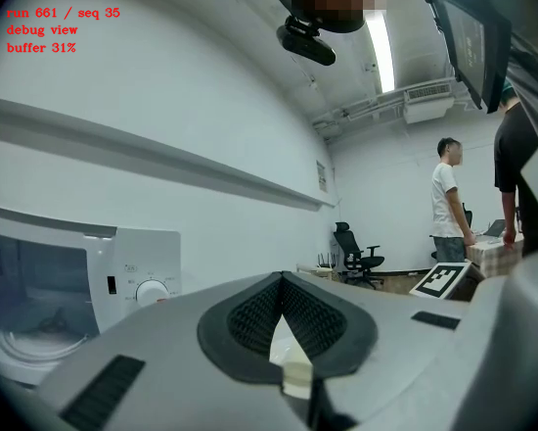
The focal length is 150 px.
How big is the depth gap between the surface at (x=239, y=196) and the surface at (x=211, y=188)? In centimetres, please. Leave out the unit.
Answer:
18
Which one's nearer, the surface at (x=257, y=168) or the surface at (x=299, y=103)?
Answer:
surface at (x=257, y=168)
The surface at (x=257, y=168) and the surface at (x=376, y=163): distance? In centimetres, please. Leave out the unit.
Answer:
244
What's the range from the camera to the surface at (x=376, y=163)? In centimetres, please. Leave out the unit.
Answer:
225
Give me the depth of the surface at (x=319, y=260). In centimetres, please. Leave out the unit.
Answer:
220
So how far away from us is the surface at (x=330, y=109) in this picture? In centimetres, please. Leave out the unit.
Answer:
208
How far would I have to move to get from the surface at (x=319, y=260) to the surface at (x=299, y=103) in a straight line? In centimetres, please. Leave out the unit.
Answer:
251
